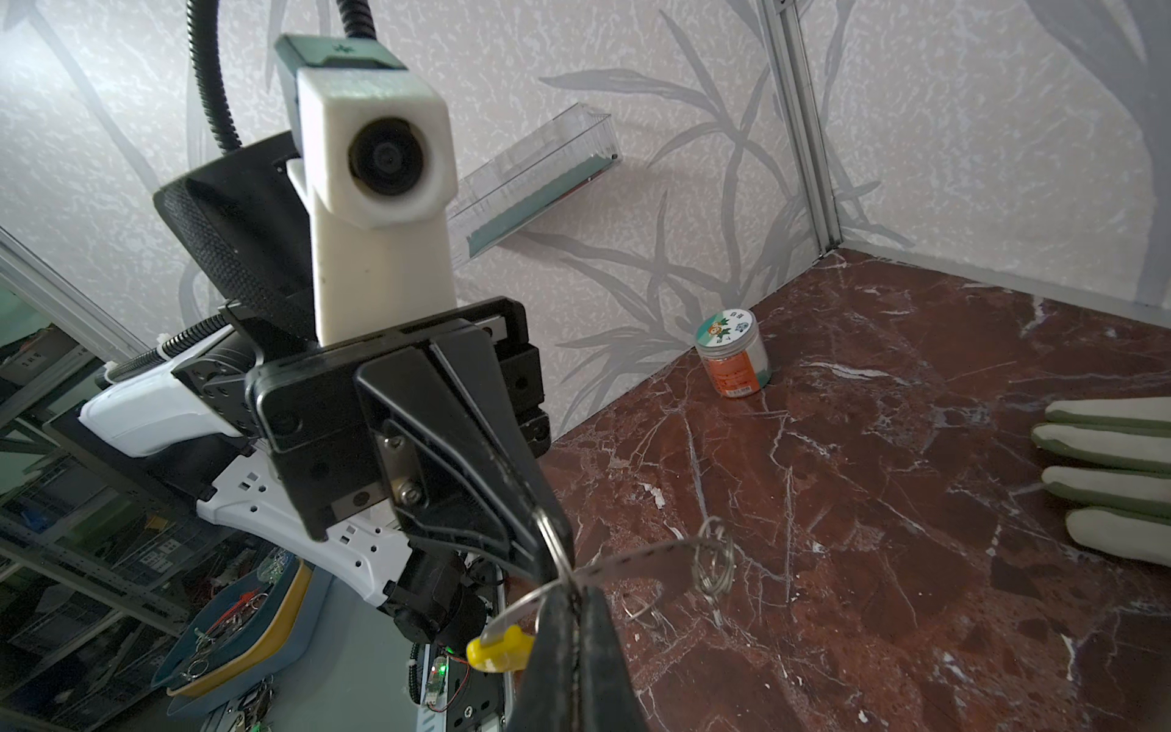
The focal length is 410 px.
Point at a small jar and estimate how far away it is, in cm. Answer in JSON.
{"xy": [729, 346], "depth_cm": 53.6}
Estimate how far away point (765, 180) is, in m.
0.703
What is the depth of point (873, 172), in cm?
61.0
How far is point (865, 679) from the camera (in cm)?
31.2
